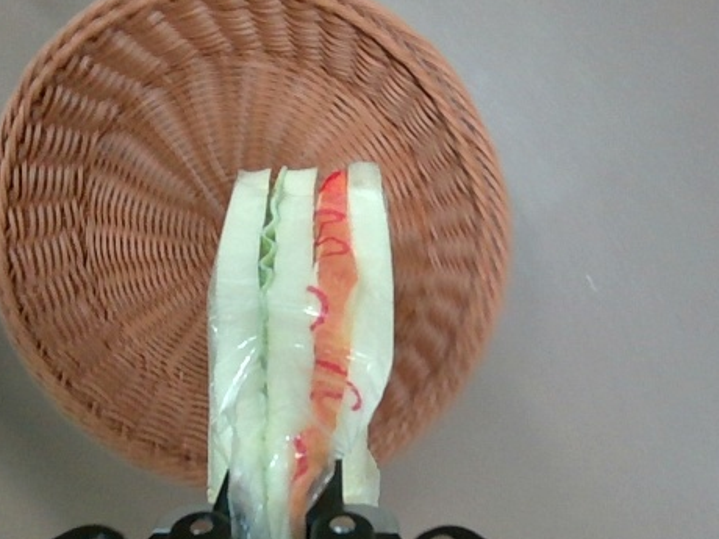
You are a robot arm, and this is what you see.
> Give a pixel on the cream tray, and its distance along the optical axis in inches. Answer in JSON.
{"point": null, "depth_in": null}
> Locate the basket and estimate the distance from the camera (inches). Answer in JSON.
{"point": [99, 182], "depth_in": 14.5}
> The sandwich — depth? Use inches. Answer in JSON.
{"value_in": 6.0}
